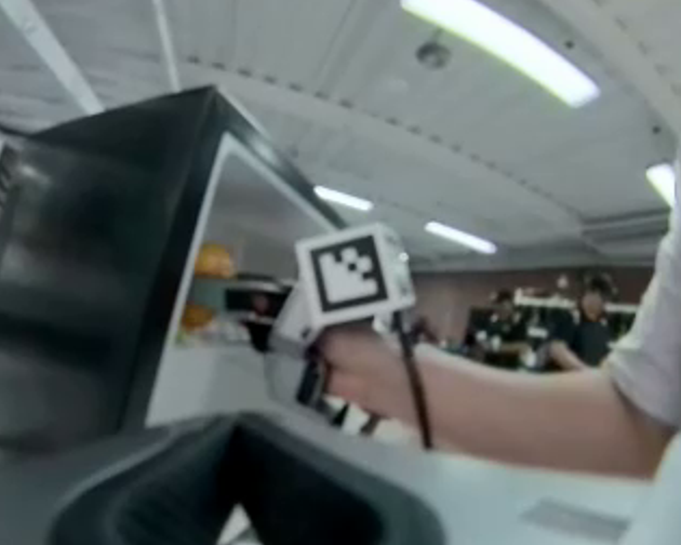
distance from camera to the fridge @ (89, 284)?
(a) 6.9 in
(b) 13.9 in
(a) 6.9 in
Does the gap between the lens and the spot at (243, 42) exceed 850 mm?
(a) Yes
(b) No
(a) Yes
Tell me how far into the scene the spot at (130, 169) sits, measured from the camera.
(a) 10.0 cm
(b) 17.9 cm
(b) 17.9 cm
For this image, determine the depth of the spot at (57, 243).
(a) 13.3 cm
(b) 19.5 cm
(b) 19.5 cm
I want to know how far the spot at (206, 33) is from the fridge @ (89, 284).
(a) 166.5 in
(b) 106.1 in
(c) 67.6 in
(b) 106.1 in
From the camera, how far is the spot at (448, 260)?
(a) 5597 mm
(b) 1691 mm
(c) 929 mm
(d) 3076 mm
(a) 5597 mm
